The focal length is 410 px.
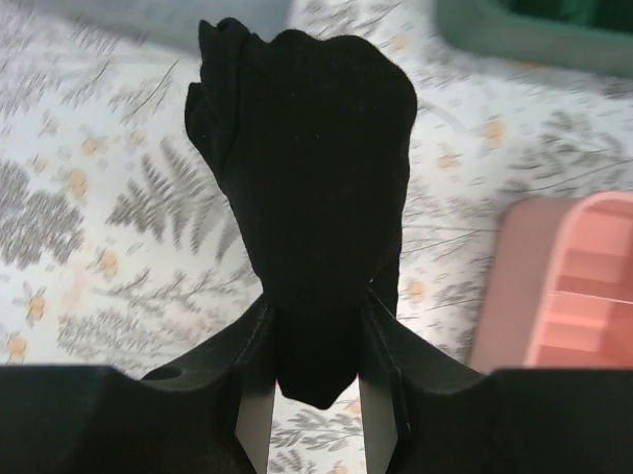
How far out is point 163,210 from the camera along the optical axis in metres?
0.291

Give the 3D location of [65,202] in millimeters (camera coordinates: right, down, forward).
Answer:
(-174, -24, 285)

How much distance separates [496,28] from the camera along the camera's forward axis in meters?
0.227

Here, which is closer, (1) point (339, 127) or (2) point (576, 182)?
(1) point (339, 127)

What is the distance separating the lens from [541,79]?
294mm

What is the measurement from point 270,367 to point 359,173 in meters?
0.053

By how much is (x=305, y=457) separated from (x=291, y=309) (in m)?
0.267

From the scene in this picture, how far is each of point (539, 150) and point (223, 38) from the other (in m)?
0.272

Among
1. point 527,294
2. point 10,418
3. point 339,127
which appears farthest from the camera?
point 527,294

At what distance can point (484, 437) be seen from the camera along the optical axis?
3.5 centimetres

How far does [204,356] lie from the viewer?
0.083 metres

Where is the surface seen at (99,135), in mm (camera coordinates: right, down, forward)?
(-147, -69, 280)

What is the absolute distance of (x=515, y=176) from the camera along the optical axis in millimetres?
304

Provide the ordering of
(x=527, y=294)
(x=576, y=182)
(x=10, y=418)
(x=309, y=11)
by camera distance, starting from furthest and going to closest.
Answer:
(x=576, y=182) → (x=309, y=11) → (x=527, y=294) → (x=10, y=418)

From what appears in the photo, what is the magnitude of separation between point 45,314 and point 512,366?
1.064ft

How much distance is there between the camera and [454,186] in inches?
11.91

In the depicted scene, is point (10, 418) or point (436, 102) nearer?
point (10, 418)

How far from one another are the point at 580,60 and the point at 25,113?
371 mm

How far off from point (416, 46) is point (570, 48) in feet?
0.312

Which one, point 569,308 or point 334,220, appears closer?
point 334,220

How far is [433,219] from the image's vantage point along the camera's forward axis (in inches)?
12.02

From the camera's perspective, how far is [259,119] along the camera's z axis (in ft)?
0.348

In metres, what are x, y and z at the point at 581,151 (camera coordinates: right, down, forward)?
(0.200, -0.065, 0.305)
